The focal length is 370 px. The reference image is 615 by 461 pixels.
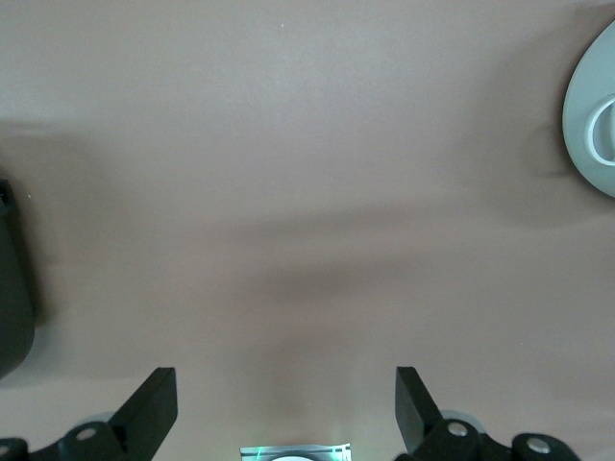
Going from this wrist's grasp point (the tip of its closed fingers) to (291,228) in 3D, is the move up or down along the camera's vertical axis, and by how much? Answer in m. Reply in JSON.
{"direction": "up", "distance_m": 0.072}

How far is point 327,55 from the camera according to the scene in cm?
47.0

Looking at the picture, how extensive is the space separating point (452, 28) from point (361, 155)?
187mm

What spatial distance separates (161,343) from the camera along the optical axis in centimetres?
60.1

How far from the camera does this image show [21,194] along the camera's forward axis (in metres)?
0.540

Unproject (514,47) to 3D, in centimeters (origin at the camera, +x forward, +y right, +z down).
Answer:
(45.8, 25.3, -23.3)

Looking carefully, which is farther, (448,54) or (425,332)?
(425,332)

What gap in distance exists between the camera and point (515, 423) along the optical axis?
0.616 meters

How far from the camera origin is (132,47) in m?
0.477

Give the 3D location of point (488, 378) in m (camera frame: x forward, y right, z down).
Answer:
(0.594, 0.286, 0.232)

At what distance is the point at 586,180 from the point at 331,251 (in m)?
0.360

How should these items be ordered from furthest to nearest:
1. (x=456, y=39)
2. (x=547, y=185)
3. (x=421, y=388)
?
1. (x=547, y=185)
2. (x=456, y=39)
3. (x=421, y=388)

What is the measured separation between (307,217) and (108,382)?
17.71 inches

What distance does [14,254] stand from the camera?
0.549 m

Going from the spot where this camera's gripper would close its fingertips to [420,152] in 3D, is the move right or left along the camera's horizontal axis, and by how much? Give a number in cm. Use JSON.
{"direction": "right", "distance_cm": 15.8}

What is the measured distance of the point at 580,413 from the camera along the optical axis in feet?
1.987

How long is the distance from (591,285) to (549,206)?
14.5 centimetres

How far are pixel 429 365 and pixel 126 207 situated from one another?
52.2 centimetres

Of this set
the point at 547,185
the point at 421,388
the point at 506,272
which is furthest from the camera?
the point at 506,272

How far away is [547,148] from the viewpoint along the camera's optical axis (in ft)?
1.610

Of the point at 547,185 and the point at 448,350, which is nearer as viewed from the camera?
the point at 547,185

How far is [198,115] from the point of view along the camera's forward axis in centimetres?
49.8

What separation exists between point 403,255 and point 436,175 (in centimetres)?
12.3

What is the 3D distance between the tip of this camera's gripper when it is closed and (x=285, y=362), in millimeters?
461

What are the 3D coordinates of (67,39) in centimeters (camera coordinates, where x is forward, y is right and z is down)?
(47.7, -31.4, -25.2)

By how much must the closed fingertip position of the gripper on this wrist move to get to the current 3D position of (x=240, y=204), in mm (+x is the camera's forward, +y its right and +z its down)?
(365, -89, -106)
